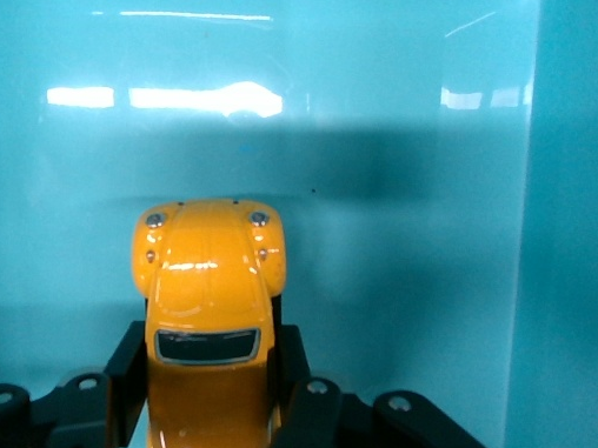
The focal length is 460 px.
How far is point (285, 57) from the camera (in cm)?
17.4
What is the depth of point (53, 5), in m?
0.17
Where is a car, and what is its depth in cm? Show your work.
Location: (211, 272)
Endpoints: (144, 334), (277, 334)
Size in the image = 277 - 144 = 133 px
Physical size ≈ 3.8 cm
Depth = focal length × physical size / size in the image = 460 × 3.8 / 133 = 13.1 cm
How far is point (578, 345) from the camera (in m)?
0.15
